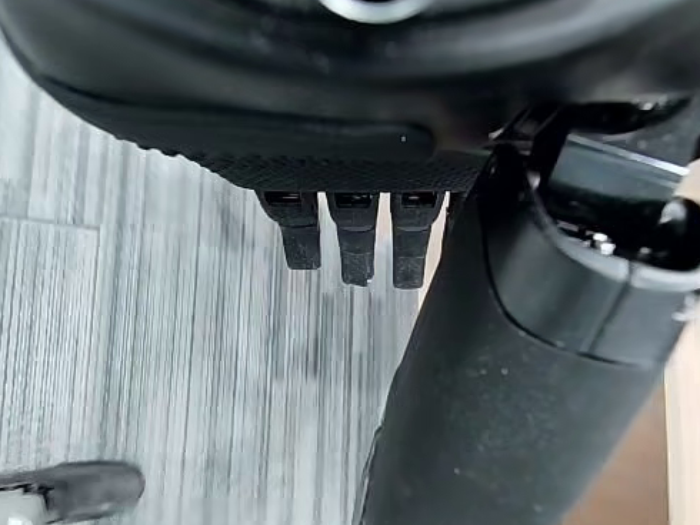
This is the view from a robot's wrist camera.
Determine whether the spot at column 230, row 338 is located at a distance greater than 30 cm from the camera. Yes.
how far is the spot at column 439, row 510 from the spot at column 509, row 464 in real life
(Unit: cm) My estimate is 1.4 cm.
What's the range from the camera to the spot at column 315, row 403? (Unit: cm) That's 68.7 cm.
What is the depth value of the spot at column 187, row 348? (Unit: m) 0.613 m, roughly.
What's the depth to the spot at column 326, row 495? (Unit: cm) It's about 68.5 cm away.
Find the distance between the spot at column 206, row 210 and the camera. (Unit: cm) 63.7 cm, roughly.
